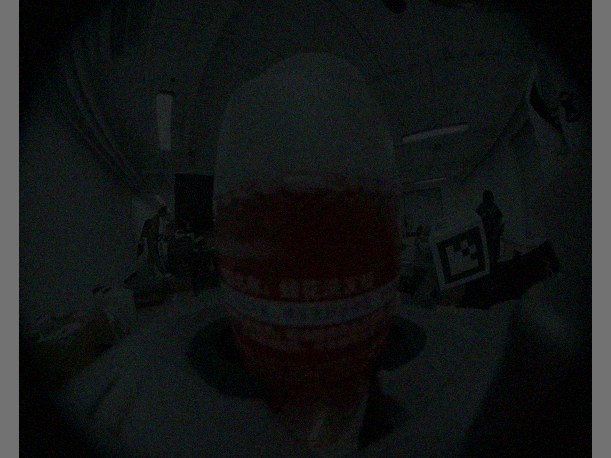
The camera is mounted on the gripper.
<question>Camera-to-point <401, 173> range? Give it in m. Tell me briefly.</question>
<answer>Depth: 3.95 m.</answer>
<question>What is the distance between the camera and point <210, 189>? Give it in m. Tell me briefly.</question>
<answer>It's 3.27 m away.</answer>
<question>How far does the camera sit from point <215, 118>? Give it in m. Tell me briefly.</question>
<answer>The camera is 1.39 m from point <215, 118>.</answer>
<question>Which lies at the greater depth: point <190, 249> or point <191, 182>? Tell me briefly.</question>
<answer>Point <191, 182> is the more distant one.</answer>
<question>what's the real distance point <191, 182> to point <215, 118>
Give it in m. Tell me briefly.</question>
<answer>Roughly 2.24 m in a straight line.</answer>
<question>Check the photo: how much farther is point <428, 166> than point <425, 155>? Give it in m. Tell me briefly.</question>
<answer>By about 0.63 m.</answer>
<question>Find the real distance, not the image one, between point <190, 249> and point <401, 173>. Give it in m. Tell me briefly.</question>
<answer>About 6.45 m apart.</answer>
